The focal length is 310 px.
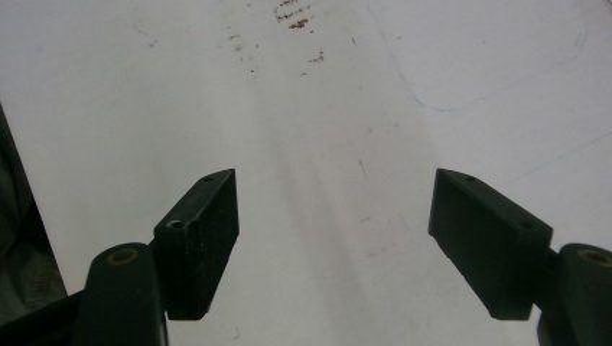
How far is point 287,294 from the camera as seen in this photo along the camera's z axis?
0.232 metres

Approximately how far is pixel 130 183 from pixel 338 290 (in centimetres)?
17.5

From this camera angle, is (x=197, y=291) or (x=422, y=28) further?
(x=422, y=28)

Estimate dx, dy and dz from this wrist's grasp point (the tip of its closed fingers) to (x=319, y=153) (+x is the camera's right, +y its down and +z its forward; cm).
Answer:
(0.2, -2.2, 13.3)

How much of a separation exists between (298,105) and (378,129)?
6.7 cm

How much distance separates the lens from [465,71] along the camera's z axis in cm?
26.1

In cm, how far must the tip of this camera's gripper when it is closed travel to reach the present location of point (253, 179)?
13.7

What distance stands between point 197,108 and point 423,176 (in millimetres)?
186

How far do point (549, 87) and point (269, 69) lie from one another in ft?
0.774

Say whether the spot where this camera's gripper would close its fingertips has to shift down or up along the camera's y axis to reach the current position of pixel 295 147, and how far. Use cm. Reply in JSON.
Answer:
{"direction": "up", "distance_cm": 2.6}

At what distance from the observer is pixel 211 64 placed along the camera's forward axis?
24.9 centimetres

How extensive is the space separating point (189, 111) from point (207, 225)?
7.46 inches

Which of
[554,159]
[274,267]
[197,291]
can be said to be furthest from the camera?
[554,159]

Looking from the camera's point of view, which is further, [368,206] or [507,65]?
[507,65]

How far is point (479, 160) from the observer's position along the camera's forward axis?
0.828ft

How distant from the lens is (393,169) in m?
0.248

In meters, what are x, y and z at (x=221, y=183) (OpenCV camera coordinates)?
(-0.024, 0.003, 0.090)

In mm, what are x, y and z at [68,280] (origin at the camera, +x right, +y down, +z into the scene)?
(-171, 78, 225)

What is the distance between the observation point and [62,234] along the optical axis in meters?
0.228

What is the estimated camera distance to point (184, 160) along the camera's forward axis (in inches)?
9.42

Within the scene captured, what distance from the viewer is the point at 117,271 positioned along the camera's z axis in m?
0.061

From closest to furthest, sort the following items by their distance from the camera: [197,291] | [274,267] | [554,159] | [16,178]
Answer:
1. [197,291]
2. [274,267]
3. [554,159]
4. [16,178]

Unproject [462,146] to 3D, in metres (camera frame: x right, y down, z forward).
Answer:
(0.127, -0.021, 0.253)

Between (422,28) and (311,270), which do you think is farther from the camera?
(422,28)

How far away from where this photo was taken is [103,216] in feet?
0.759

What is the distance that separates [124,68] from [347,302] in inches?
9.80

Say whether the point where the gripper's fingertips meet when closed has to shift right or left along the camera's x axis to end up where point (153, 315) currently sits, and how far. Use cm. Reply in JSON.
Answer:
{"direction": "left", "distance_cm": 3.4}
